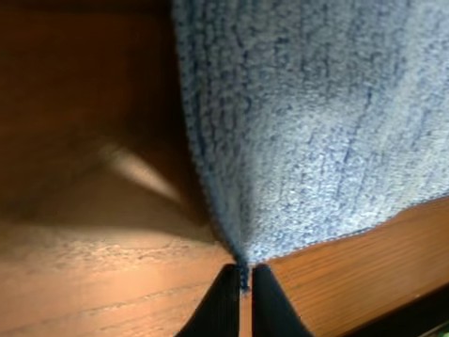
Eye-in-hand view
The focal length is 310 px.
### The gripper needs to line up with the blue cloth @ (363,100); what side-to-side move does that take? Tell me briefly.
About 3.5 centimetres to the right, I think.

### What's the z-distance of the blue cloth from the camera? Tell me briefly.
8.6 centimetres from the camera.

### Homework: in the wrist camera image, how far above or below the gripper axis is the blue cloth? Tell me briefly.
Offset is 5.2 centimetres up.

